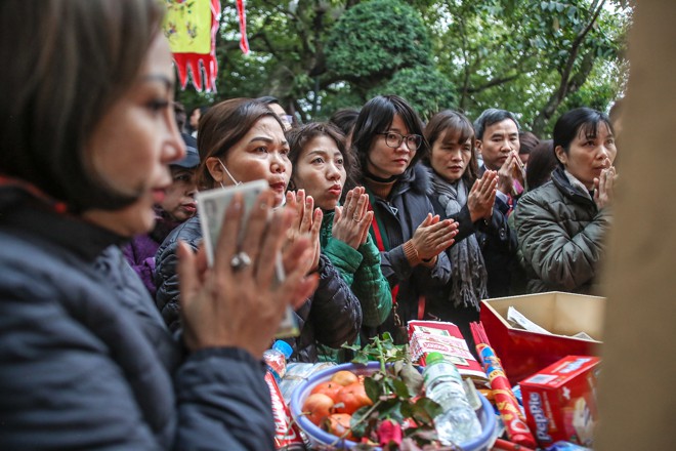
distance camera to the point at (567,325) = 1.87 metres
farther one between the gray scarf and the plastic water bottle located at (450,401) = the gray scarf
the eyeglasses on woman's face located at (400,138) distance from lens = 2.64 metres
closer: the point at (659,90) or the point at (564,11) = the point at (659,90)
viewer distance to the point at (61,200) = 1.13 metres
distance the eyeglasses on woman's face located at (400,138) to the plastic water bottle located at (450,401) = 1.35 metres
